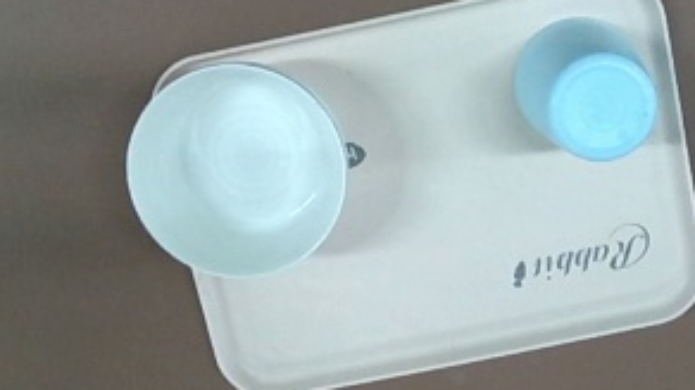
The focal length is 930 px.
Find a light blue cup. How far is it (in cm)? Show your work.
Location: (584, 86)
Edges: (544, 133), (631, 46)
Size in pixels = sqrt((631 - 544)**2 + (133 - 46)**2) = 123 px
Physical size ~ 6.4 cm
Distance = focal length * physical size / size in pixels = 930 * 6.4 / 123 = 48.4 cm
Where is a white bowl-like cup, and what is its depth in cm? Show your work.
Location: (234, 153)
Edges: (127, 170), (346, 170)
Size in pixels = 346 - 127 = 219 px
Physical size ~ 11.9 cm
Distance = focal length * physical size / size in pixels = 930 * 11.9 / 219 = 50.5 cm
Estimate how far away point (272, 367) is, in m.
0.580
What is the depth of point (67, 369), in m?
0.583
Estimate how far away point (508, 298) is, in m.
0.573
